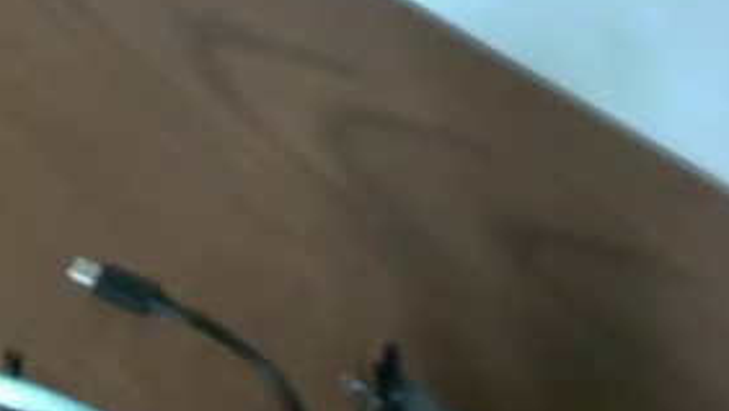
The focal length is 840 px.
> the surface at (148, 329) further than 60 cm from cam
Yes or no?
No
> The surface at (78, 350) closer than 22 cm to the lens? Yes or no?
No
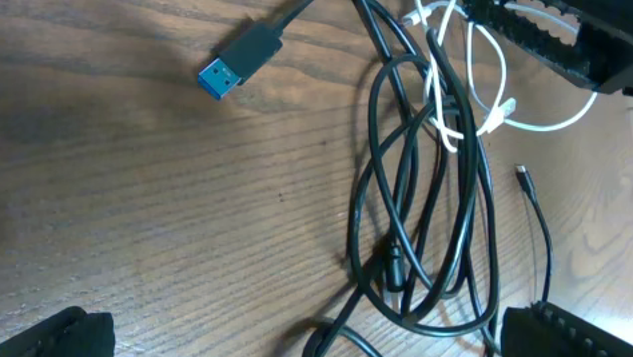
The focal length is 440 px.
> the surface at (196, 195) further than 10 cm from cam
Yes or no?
Yes
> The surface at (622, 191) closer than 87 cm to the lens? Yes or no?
Yes
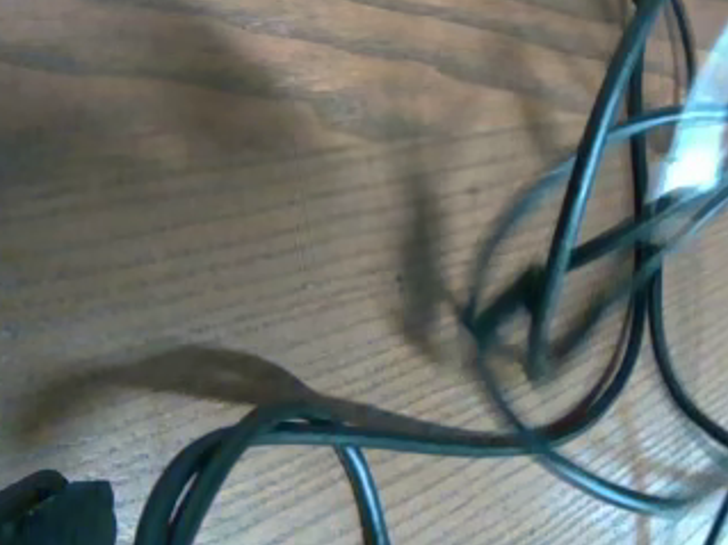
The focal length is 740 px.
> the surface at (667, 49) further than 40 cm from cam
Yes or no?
No
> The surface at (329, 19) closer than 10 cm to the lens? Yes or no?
No
